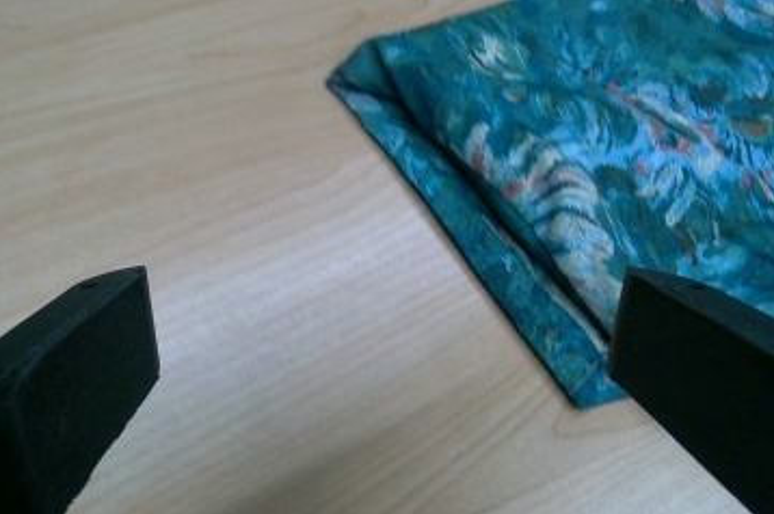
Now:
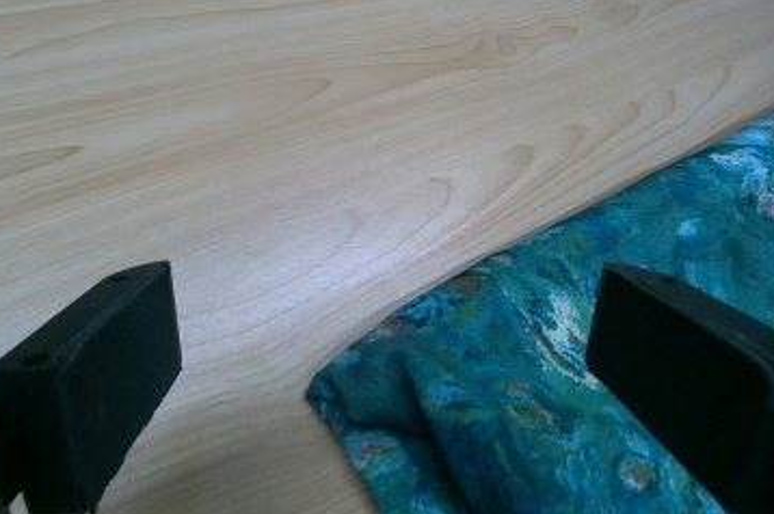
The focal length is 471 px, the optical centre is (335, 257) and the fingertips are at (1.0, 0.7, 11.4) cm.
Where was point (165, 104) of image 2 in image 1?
out of view
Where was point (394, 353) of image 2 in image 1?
[371, 41]
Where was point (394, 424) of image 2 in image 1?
[374, 89]
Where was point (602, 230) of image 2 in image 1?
[526, 3]
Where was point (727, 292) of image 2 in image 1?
[631, 46]
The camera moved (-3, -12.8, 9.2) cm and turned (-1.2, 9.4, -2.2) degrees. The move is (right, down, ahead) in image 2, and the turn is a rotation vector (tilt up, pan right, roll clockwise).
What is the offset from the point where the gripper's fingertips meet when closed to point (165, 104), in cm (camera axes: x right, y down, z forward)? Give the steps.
Match in image 1: out of view, so can't triangulate
Depth by eye ≈ 17.0 cm
Right of the camera = (x − centre x) × depth / focal length = (165 − 335) × 17.0 / 471 = -6.1 cm
Down from the camera = (y − centre y) × depth / focal length = (104 − 257) × 17.0 / 471 = -5.5 cm
Offset = (right, down, depth) − fingertips = (-6.1, -5.5, 17.0) − (1.0, 0.7, 11.4) = (-7.1, -6.2, 5.6) cm
Between the fingers? no
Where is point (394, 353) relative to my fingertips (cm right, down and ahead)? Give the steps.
Match in image 1: (371, 41)
Lens distortion: small
Corrected for the turn = (371, 41) rotated by (1.2, -9.4, 2.2) degrees = (302, 29)
Parallax in y = 29 − 353 = -324 px
Pixels from centre = 29 − 257 = -228 px
Depth = (focal length × move down − pixels from centre × move ahead) / parallax = (471 × (-12.8) − (-228) × 9.2) / (-324) = (-6028.8 − (-2097.6)) / (-324) = -3931.2 / (-324) = 12.1 cm
Right of the camera = (x − centre x) × depth / focal length = (394 − 335) × 12.1 / 471 = 1.5 cm
Down from the camera = (y − centre y) × depth / focal length = (353 − 257) × 12.1 / 471 = 2.5 cm
Offset = (right, down, depth) − fingertips = (1.5, 2.5, 12.1) − (1.0, 0.7, 11.4) = (0.5, 1.8, 0.7) cm
Between the fingers? no
